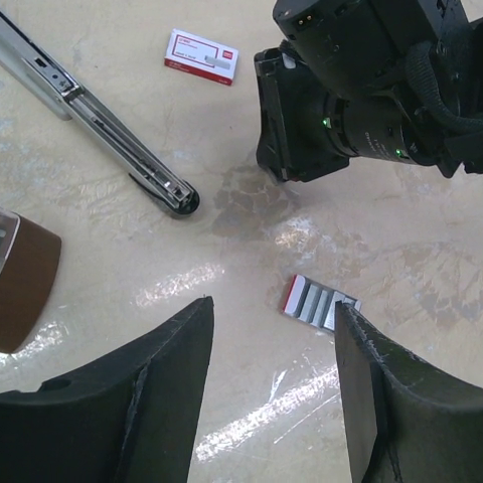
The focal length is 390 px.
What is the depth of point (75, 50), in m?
0.362
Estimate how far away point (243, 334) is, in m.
0.344
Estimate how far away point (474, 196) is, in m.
0.484
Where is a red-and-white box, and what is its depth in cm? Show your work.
Position in the image: (191, 54)
Opposite edges: (168, 46), (235, 67)
Size in the image = √((235 - 168)² + (67 - 46)²) = 70 px
Actual size ≈ 6.7 cm
Distance from the camera = focal length · actual size / size in the image = 390 · 6.7 / 70 = 37.3 cm
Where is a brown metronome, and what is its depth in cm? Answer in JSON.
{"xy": [12, 254], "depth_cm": 24.1}
